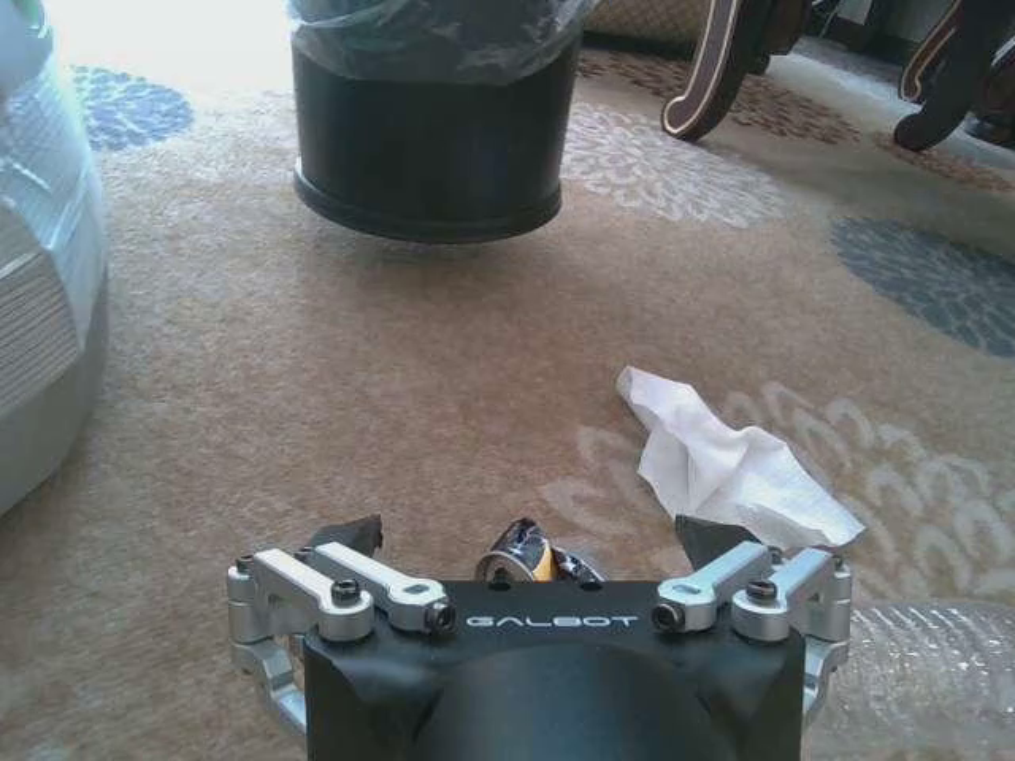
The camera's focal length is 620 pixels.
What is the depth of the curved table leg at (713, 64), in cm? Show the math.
Actual size ≈ 8.0 cm
Edge pixels: (695, 56), (743, 77)
Size in pixels = √((743 − 695)² + (77 − 56)²) = 52 px
Depth = focal length × actual size / size in pixels = 620 × 8.0 / 52 = 95.4 cm
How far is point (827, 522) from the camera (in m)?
0.376
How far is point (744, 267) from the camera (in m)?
0.666
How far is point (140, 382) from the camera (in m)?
0.357
